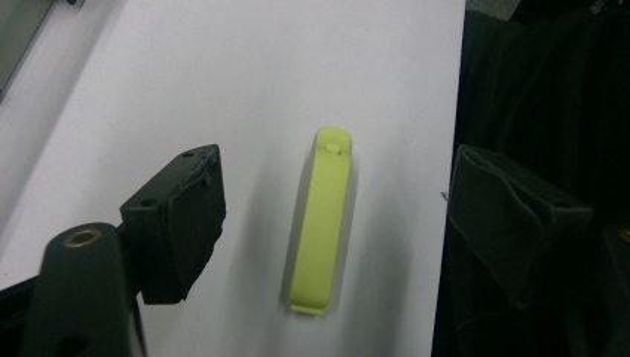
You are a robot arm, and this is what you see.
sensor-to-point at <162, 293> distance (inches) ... 2.8
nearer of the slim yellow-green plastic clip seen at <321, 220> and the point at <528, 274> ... point at <528, 274>
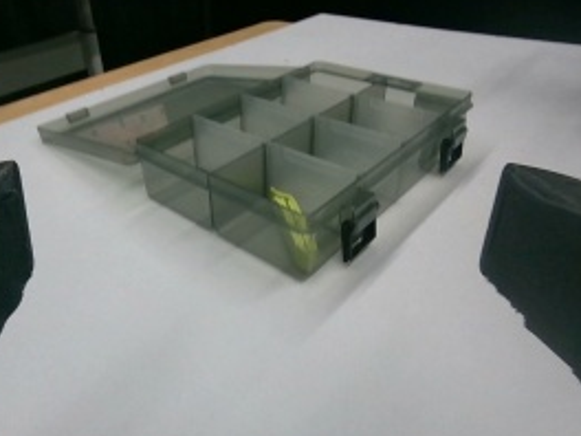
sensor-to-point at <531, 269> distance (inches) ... 3.3
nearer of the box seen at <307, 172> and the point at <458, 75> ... box seen at <307, 172>
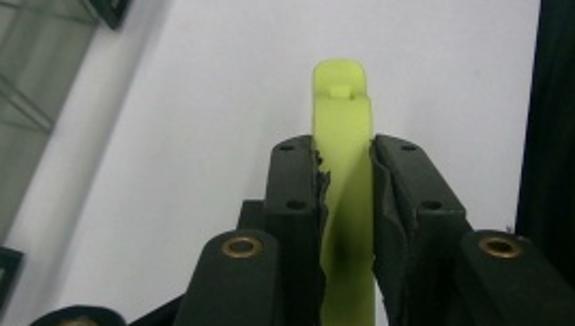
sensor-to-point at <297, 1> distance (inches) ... 7.9
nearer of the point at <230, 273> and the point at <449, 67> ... point at <230, 273>
